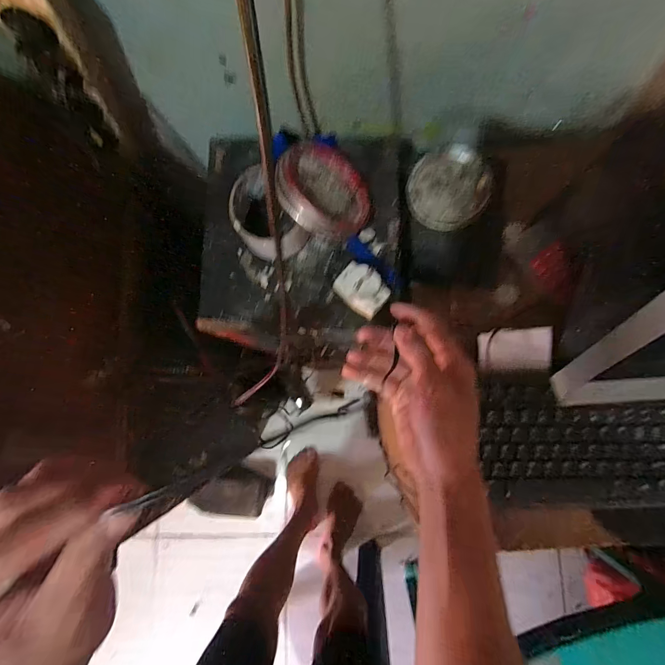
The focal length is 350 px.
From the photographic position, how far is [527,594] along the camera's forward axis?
3.219 ft

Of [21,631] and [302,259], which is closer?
[21,631]

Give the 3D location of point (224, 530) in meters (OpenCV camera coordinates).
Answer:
(-0.323, 0.591, 1.034)

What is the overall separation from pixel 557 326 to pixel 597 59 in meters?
0.287

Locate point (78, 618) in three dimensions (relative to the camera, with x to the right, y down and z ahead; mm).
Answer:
(-113, 128, 155)

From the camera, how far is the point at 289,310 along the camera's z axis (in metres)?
0.385

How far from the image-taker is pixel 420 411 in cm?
25.9

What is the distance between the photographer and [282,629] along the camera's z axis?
96.7cm

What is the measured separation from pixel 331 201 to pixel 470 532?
314 millimetres

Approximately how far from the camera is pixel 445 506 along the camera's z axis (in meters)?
0.257

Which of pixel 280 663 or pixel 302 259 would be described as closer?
pixel 302 259

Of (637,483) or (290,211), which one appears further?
(637,483)

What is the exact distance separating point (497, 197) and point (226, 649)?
76.5 cm

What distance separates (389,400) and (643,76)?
423 millimetres

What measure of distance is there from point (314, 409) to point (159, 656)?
780mm

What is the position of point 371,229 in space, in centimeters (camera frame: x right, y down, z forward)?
(4.4, -11.6, 39.1)

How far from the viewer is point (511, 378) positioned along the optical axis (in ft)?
1.300

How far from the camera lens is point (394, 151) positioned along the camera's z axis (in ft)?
1.326

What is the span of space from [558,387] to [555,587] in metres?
0.992

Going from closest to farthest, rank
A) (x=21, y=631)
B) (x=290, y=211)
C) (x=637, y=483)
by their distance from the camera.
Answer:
(x=21, y=631)
(x=290, y=211)
(x=637, y=483)

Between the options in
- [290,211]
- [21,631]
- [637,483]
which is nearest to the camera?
[21,631]

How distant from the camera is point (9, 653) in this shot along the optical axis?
144 mm

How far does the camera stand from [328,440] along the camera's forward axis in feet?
3.479
